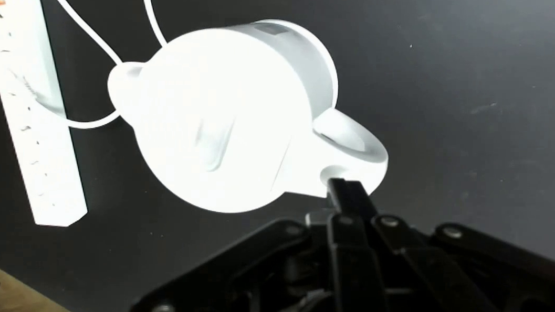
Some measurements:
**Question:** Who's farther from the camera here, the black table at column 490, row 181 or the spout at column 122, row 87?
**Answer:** The black table is more distant.

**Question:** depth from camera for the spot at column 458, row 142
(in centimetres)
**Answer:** Close to 39.6 centimetres.

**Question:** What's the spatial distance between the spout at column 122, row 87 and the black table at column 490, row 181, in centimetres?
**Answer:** The distance is about 36.3 centimetres.

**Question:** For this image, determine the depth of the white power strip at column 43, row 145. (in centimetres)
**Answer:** I'd say 47.4 centimetres.

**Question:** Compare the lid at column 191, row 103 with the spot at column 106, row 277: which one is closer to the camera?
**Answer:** the lid at column 191, row 103

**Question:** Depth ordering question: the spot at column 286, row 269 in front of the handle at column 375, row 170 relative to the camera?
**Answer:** yes

